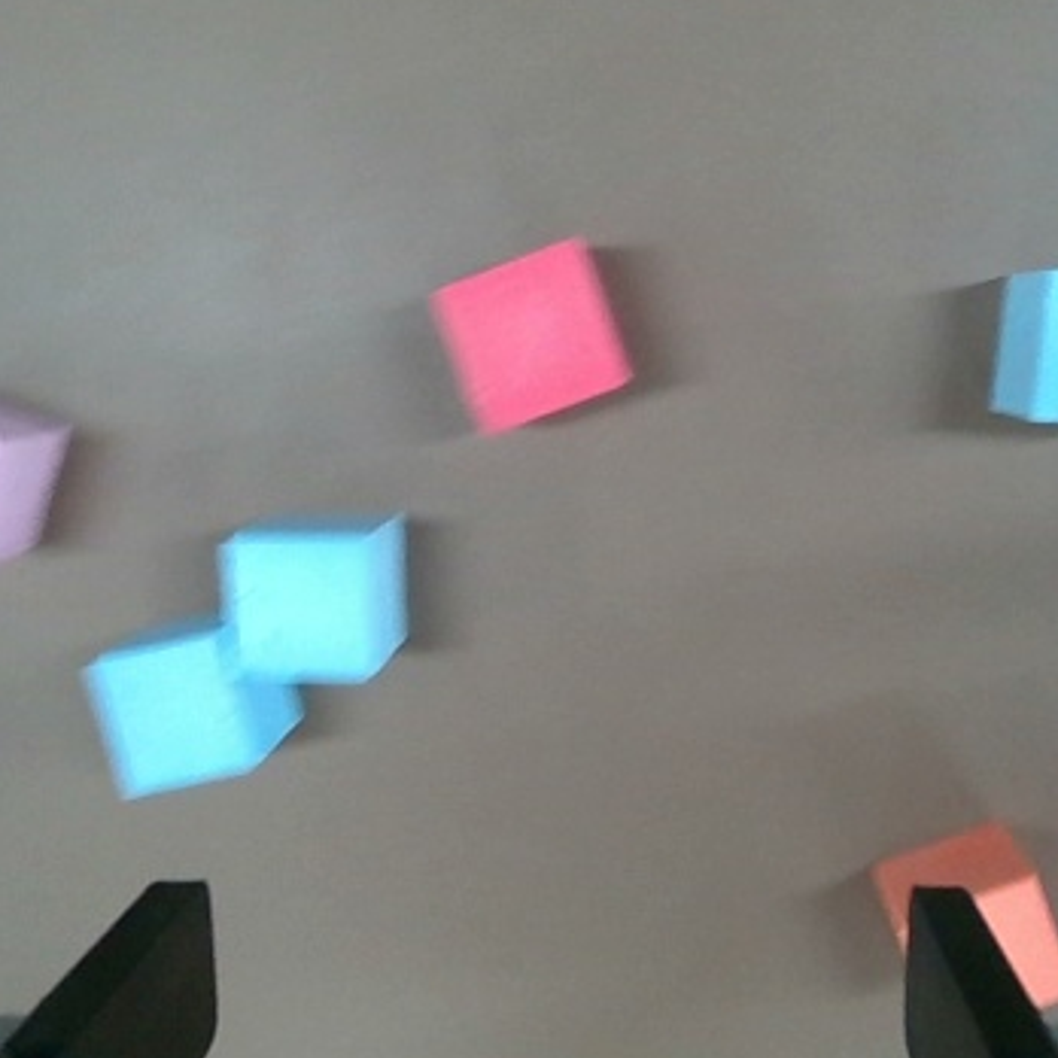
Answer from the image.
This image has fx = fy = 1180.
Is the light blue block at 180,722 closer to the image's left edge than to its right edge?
yes
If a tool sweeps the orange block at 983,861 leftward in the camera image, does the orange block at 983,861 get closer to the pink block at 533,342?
yes
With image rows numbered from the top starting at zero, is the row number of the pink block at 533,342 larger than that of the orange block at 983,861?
no
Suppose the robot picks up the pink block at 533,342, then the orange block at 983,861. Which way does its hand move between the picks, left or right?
right
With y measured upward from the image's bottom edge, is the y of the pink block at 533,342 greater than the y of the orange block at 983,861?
yes
